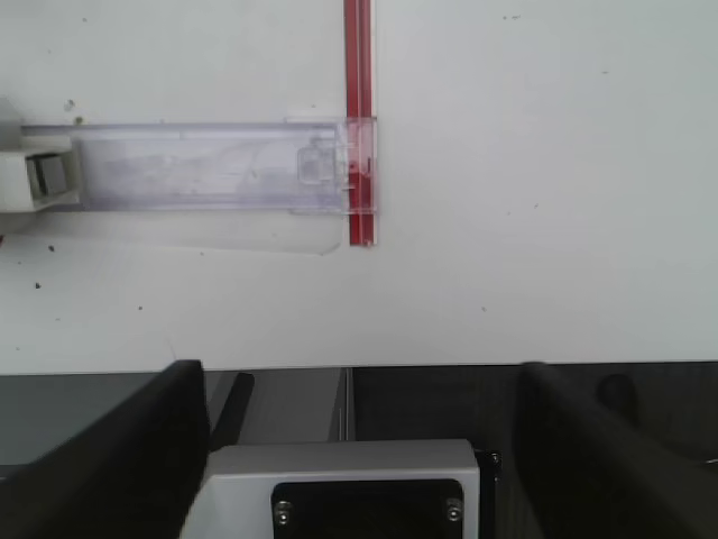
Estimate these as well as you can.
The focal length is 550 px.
For the spot at pixel column 58, row 228 and the spot at pixel column 186, row 458, whose distance to the camera is larger?
The spot at pixel column 58, row 228.
Camera distance of the spot at pixel column 627, row 67?
21.8 centimetres.
i need the depth for the spot at pixel column 695, row 282
24.3 centimetres.
So is the spot at pixel column 339, row 467 further from the camera than 10 centimetres, would you say? Answer yes or no.
Yes.
Camera-to-spot at pixel column 387, row 283 range?
23.9 centimetres.
what's the real distance the spot at pixel column 387, row 283 to the spot at pixel column 139, row 211
10.8 centimetres.
